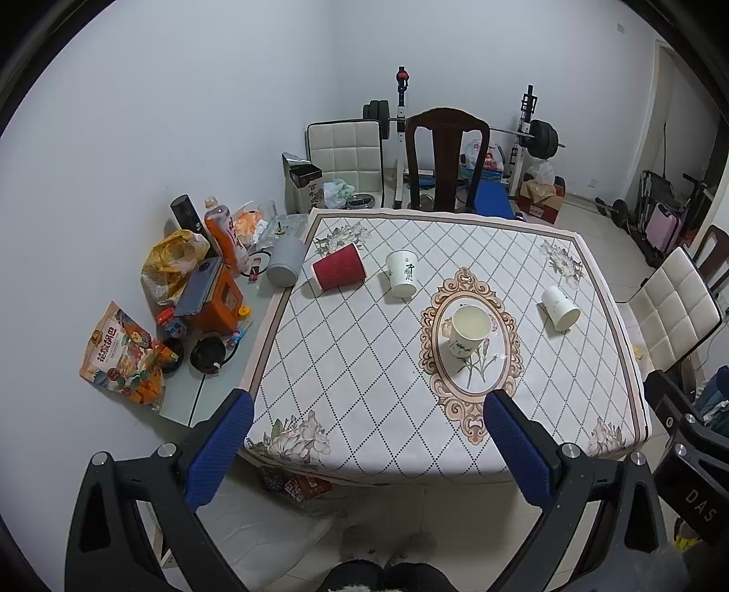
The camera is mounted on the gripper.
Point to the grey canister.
x=286, y=260
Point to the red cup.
x=338, y=273
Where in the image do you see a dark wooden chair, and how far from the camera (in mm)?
x=447, y=155, 1157 mm
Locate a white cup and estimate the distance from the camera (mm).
x=469, y=333, 440 mm
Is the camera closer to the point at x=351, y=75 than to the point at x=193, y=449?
No.
